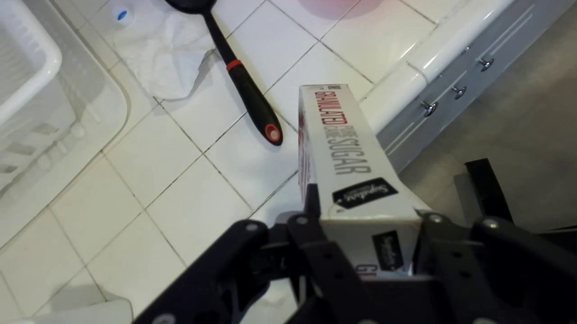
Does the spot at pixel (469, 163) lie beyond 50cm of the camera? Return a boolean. True
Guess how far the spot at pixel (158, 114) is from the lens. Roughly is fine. Estimated at 49cm.
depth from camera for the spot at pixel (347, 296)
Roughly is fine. The camera is 8cm from the spot at pixel (347, 296).
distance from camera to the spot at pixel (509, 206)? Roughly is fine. The spot at pixel (509, 206) sits about 120cm away.
